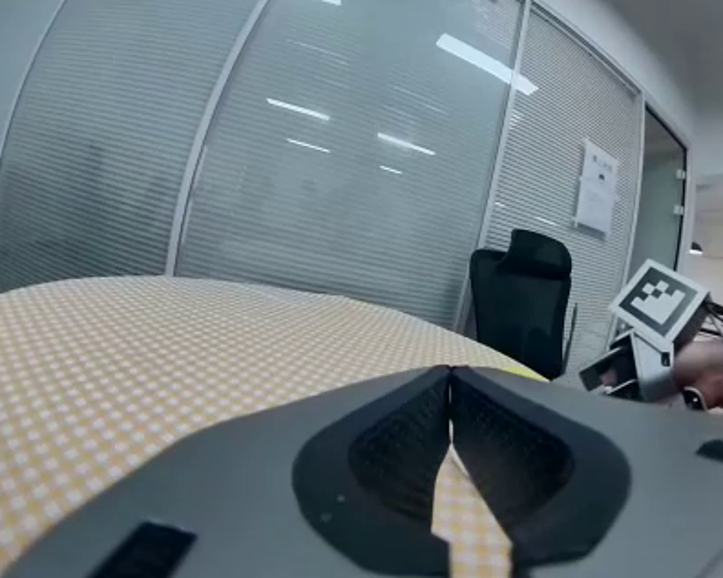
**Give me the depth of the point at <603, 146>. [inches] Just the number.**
39.1

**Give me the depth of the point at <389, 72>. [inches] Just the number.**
32.8

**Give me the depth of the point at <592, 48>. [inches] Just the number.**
32.5

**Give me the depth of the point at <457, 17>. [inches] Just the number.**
30.8

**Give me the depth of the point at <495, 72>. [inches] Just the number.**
33.8

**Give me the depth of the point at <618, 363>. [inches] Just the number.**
6.8

